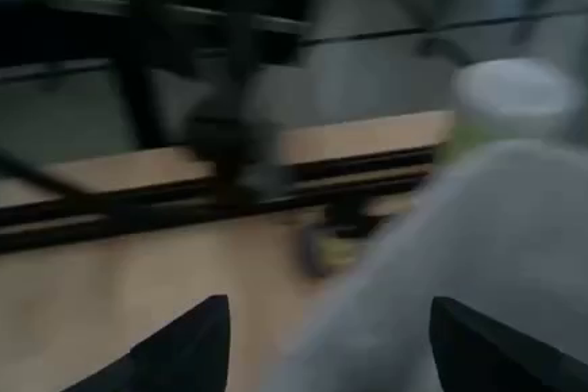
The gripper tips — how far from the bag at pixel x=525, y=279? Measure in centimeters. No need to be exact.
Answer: 19cm
